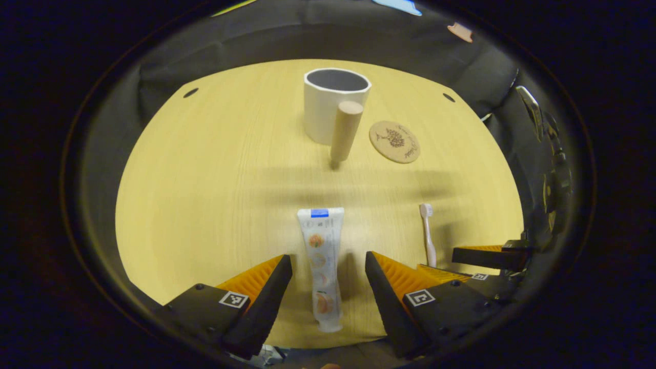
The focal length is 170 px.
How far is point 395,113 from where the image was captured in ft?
0.878

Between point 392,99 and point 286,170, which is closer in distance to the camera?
point 286,170

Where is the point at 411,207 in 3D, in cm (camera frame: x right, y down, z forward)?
(11.0, 2.9, 19.1)

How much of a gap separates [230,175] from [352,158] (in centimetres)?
16.1

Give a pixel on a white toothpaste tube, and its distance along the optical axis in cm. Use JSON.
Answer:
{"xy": [323, 266], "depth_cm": 14.3}

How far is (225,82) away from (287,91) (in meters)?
0.222

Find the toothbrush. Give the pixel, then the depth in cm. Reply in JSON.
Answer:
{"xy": [428, 233], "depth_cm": 16.9}

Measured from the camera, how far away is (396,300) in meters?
0.068

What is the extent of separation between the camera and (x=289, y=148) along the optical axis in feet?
0.669

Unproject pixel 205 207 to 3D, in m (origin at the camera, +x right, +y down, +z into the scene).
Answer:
(-0.152, 0.028, 0.163)

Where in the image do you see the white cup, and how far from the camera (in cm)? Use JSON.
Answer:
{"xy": [332, 102], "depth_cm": 14.3}

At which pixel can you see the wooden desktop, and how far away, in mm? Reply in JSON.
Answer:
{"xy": [220, 195], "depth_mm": 171}

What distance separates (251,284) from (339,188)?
0.144 meters

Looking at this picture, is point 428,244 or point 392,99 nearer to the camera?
point 428,244

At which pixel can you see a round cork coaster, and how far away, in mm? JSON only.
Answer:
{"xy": [394, 141], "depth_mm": 224}

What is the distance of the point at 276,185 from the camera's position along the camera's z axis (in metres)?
0.182

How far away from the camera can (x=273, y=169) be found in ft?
0.623

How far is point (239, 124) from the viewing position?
215mm

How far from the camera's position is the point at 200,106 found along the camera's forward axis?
0.777 feet

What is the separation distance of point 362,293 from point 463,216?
0.696ft

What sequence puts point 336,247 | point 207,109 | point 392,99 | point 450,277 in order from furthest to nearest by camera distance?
point 392,99 → point 207,109 → point 336,247 → point 450,277

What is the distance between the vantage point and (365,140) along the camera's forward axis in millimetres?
224
